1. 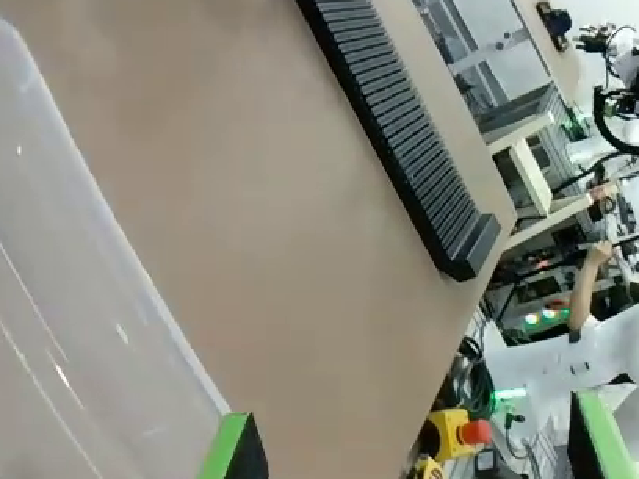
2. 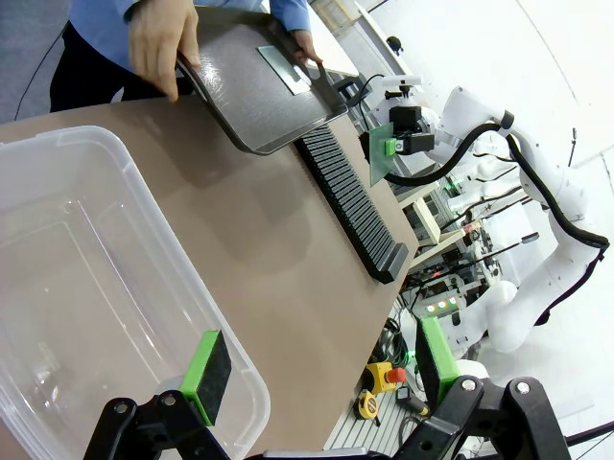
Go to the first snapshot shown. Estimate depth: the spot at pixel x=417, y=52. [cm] about 98.2 cm
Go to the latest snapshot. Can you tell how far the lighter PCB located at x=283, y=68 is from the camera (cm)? about 65.5 cm
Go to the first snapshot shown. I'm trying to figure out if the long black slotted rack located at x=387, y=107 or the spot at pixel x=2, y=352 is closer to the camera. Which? the spot at pixel x=2, y=352
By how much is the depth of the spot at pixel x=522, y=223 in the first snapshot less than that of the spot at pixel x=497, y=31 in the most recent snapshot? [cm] 74.8 cm
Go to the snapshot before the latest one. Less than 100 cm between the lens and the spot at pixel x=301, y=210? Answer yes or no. yes
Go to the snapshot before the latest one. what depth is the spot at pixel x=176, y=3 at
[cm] about 53.3 cm
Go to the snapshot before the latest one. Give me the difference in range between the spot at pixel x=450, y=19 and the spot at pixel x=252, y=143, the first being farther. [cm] about 328.6 cm
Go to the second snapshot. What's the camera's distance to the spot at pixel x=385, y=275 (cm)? about 78.2 cm
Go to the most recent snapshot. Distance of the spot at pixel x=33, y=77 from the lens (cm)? about 110.6 cm
